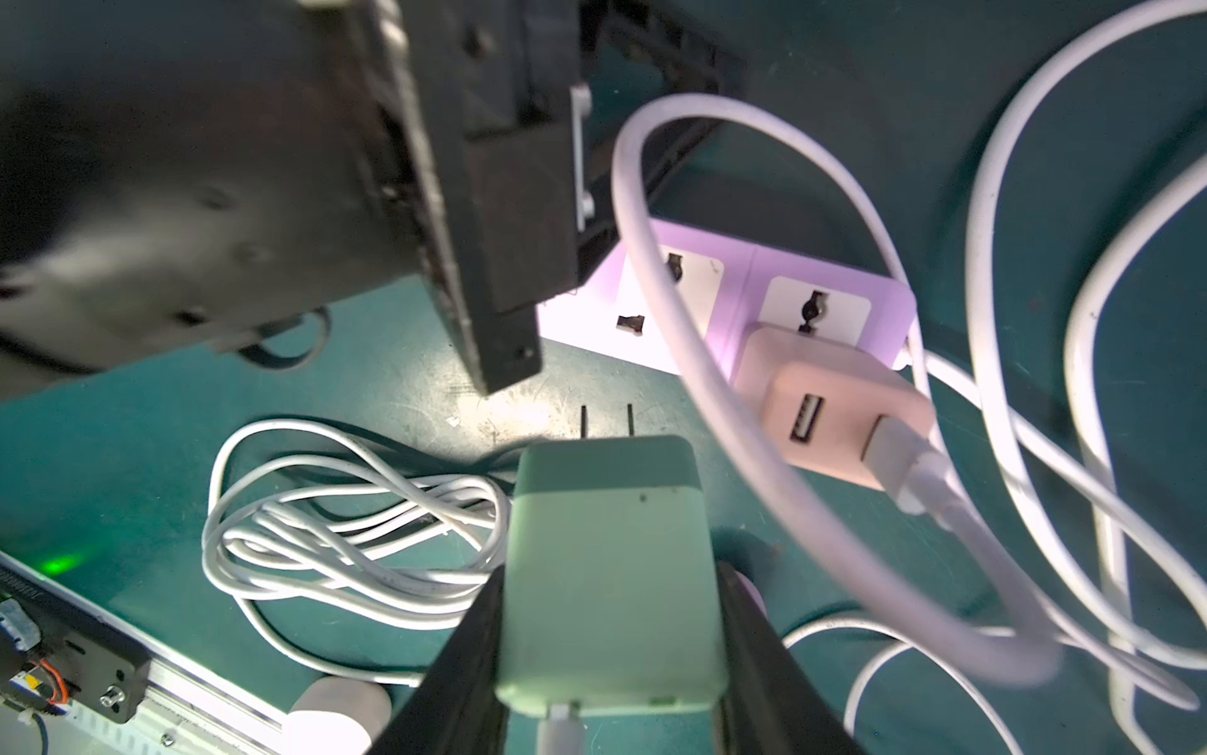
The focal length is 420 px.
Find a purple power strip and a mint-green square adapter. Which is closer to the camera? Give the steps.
Purple power strip: pixel (744, 284), depth ≈ 14.2 cm
Mint-green square adapter: pixel (613, 640), depth ≈ 7.3 cm
Comparison: 7.3 < 14.2
Answer: mint-green square adapter
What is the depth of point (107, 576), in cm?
28.3
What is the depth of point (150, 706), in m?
0.309
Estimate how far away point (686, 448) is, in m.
0.092
